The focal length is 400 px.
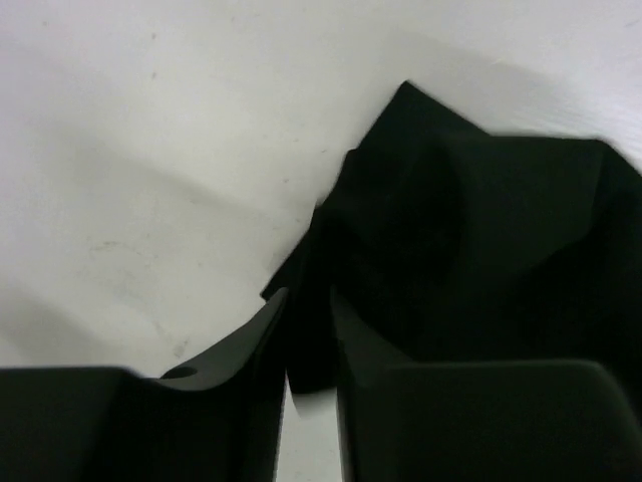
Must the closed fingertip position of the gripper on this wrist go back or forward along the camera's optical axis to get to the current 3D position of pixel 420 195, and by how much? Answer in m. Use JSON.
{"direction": "forward", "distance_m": 0.047}

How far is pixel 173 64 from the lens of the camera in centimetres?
25.3

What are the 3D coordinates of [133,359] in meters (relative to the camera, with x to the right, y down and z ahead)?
(-0.143, 0.087, 0.296)

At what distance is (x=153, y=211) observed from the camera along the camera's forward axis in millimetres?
272

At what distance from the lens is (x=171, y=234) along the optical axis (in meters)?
0.27

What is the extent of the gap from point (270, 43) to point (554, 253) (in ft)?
0.62

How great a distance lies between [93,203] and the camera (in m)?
0.29

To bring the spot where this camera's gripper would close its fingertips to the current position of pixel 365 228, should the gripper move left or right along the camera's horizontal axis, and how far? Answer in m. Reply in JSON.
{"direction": "right", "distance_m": 0.027}

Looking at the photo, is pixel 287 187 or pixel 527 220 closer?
pixel 527 220

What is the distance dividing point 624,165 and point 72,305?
1.215 ft

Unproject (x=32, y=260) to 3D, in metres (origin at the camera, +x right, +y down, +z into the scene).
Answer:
(-0.238, 0.013, 0.320)

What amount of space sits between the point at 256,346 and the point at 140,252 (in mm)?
223

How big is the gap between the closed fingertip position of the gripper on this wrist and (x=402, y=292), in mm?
70

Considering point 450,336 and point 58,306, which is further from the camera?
point 58,306

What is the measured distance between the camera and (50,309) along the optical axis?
320 mm

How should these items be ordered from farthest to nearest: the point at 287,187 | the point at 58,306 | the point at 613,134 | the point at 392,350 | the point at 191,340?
the point at 58,306, the point at 191,340, the point at 287,187, the point at 613,134, the point at 392,350

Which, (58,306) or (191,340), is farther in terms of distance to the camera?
(58,306)

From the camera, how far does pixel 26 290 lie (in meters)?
0.33

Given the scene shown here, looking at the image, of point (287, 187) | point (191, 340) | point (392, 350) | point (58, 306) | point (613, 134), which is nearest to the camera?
point (392, 350)

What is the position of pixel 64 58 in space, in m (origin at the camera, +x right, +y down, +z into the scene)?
(-0.187, -0.135, 0.282)

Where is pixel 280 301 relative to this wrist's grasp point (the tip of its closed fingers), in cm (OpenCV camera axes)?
(-0.9, -0.1, -2.2)

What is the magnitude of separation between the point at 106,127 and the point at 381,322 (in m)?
0.23

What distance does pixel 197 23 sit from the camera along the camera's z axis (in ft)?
0.80

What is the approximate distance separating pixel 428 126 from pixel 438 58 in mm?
34

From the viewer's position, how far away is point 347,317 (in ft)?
0.36

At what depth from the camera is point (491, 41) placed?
0.19m

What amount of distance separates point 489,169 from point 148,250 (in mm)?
225
